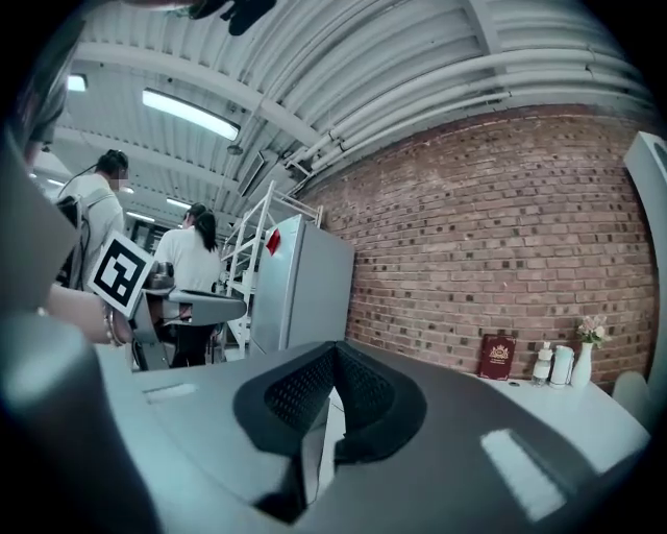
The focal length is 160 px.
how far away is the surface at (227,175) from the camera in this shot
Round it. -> It's roughly 240 centimeters from the lens.
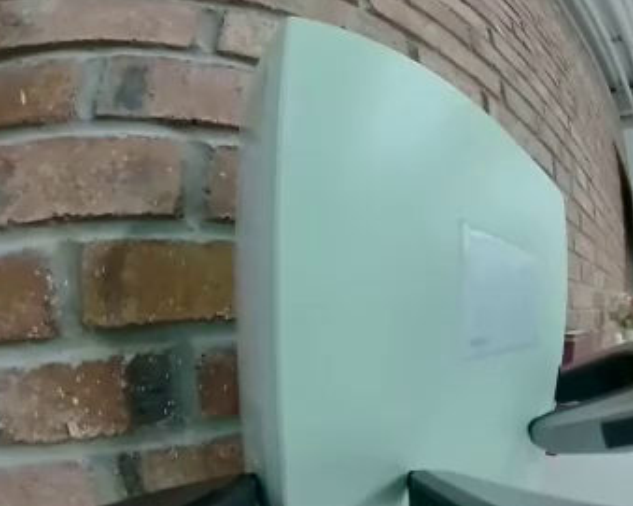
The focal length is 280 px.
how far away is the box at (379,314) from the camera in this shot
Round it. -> It's roughly 8 centimeters from the lens.
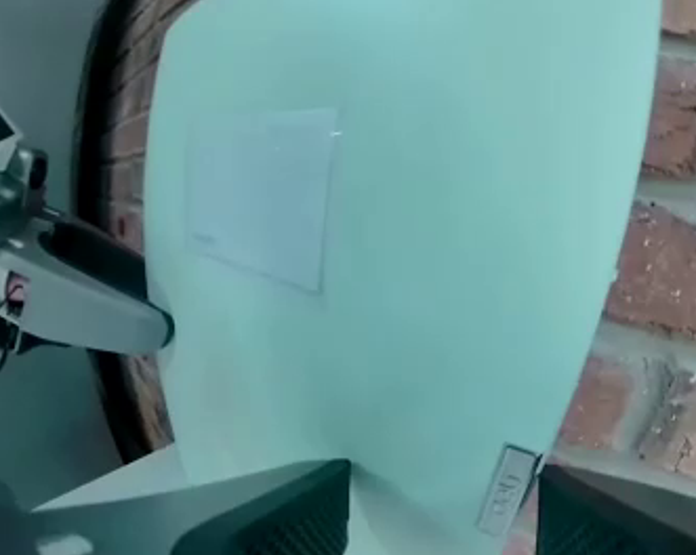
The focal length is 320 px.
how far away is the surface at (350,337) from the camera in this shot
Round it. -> It's roughly 10 centimeters from the lens.
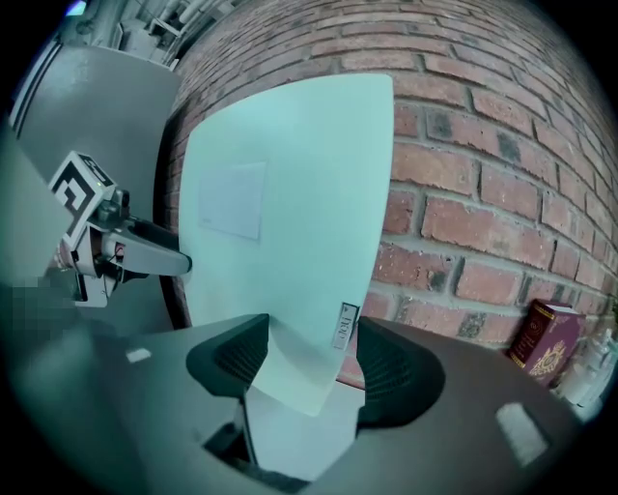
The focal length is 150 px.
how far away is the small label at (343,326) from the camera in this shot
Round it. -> It's roughly 8 centimeters from the lens.
